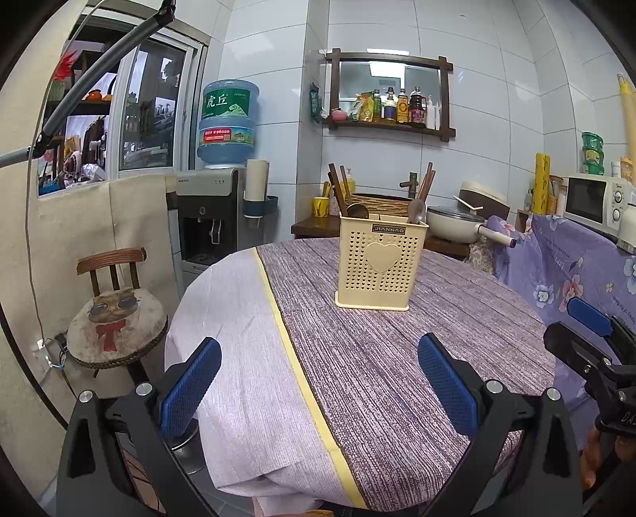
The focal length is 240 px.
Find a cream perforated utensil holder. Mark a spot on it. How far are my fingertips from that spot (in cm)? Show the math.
Where the fingertips would meet: at (318, 330), depth ≈ 13.1 cm
Cream perforated utensil holder: at (381, 248), depth ≈ 36.9 cm
Forward = object depth - fingertip depth = 36.9 - 13.1 = 23.8 cm
Right of the fingertips ≈ 9.6 cm
Down from the fingertips ≈ -6.3 cm
Total distance = √(forward² + right² + down²) = √(23.8² + 9.6² + (-6.3)²) = 26.4 cm
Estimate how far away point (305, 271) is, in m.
0.557
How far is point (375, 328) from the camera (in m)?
0.356
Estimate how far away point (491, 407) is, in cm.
5.3
